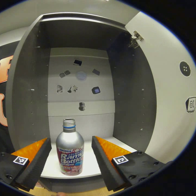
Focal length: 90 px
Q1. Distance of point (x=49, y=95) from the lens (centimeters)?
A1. 37.9 cm

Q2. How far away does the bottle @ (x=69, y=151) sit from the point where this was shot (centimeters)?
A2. 13.7 cm

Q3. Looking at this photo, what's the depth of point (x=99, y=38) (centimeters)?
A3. 38.8 cm

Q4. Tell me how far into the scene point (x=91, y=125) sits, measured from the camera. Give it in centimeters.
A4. 43.5 cm

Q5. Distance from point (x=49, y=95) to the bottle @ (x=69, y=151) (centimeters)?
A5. 33.6 cm

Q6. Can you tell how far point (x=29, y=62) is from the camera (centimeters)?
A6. 14.7 cm

